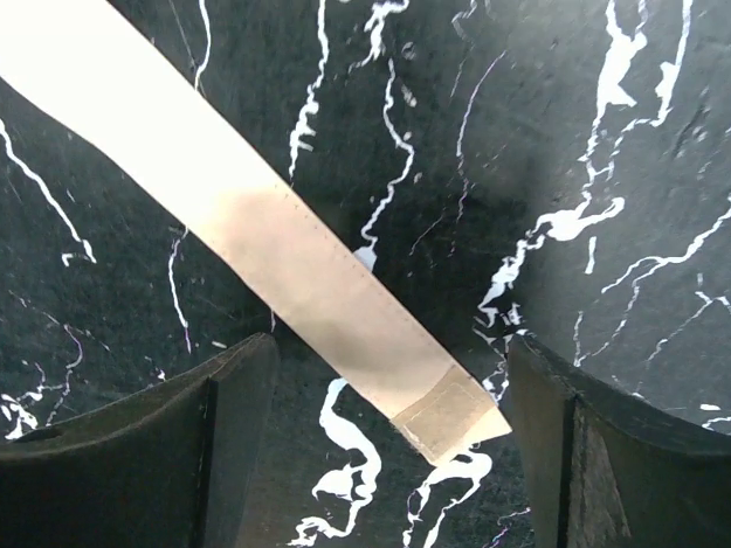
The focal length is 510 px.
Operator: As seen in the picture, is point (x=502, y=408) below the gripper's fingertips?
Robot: yes
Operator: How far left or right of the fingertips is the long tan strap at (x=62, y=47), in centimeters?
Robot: 7.6 left
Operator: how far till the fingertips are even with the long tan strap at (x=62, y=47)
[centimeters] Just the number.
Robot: 3.9
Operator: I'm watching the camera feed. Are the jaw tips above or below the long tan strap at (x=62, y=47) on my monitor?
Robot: below
